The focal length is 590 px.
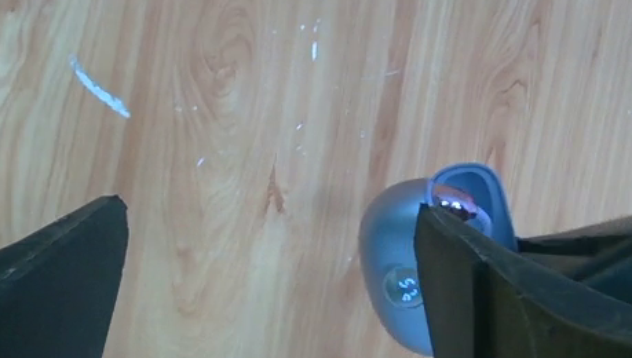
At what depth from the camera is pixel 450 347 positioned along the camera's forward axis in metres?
0.12

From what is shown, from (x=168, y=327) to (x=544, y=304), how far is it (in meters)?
0.23

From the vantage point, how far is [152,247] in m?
0.27

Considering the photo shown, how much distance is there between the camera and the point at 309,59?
0.953 feet

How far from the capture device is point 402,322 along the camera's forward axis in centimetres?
21.0

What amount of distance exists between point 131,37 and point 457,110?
0.20 m

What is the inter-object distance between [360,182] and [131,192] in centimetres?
12.5

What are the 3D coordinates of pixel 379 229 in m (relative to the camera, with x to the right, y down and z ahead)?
(0.022, 0.017, 0.209)

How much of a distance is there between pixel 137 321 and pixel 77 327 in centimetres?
15.8

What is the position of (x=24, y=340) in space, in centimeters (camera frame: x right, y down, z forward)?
(-4.7, 2.6, 9.5)

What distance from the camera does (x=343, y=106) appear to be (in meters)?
0.31

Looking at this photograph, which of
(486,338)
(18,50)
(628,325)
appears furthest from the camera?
(18,50)

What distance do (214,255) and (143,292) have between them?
0.04 metres

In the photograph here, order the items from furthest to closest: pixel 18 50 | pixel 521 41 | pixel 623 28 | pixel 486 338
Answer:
pixel 623 28
pixel 521 41
pixel 18 50
pixel 486 338

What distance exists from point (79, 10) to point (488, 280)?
19.7 cm

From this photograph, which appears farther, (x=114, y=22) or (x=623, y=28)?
(x=623, y=28)

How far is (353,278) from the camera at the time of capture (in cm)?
33.5

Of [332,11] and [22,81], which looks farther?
[332,11]

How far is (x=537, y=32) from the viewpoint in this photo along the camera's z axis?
0.38 metres

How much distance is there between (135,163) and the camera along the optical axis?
0.830 feet

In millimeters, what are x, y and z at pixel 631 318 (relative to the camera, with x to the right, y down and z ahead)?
(41, 18, 79)

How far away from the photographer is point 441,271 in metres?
0.12

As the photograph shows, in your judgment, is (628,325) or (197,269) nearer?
(628,325)
